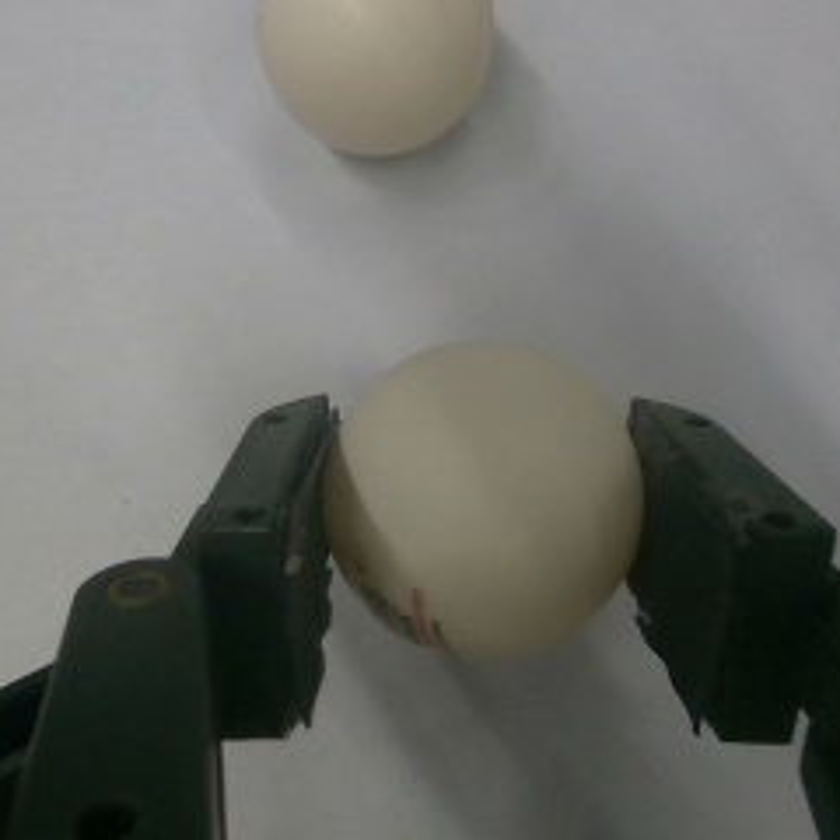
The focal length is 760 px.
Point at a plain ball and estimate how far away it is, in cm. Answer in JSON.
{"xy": [372, 61], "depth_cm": 11.5}
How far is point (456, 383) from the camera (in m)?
0.08
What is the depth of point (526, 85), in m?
0.15
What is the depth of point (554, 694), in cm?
12.9
